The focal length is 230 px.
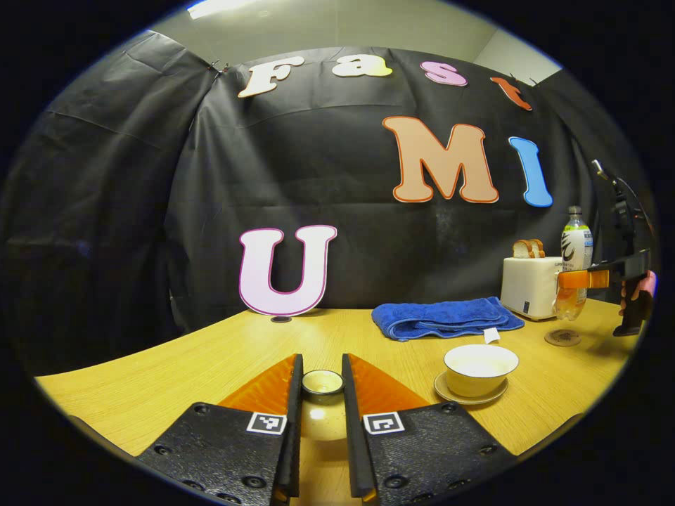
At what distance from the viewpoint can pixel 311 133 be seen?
64.6cm

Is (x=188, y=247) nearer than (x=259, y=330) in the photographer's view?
No

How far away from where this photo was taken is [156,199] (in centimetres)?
57.1

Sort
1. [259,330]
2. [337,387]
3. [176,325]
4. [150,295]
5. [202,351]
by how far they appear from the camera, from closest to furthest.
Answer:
[337,387] → [202,351] → [259,330] → [150,295] → [176,325]

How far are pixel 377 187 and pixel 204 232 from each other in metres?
0.576

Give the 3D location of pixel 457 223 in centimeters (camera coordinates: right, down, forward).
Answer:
(35.8, -10.2, 60.1)

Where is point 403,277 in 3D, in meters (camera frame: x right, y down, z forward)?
(0.197, 0.081, 0.642)

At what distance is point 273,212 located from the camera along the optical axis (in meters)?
0.691

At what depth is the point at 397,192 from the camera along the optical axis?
59.8cm

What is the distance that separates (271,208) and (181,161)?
0.446m

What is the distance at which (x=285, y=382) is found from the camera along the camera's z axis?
104mm

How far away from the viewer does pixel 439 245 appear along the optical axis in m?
0.616

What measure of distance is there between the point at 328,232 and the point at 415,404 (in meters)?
0.612

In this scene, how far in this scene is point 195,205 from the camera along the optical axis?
2.117ft

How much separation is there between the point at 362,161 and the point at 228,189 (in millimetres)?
458

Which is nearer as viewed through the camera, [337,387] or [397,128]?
[337,387]

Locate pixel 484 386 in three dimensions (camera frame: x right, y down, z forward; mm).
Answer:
(145, 144, 146)

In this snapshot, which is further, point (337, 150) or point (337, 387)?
point (337, 150)

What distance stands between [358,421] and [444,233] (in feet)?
2.097

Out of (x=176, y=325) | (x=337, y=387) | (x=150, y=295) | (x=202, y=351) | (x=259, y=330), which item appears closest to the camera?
(x=337, y=387)

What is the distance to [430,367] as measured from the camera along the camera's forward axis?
0.276m

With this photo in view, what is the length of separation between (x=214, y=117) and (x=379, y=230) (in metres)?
0.836

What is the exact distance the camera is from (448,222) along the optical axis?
60.5 centimetres
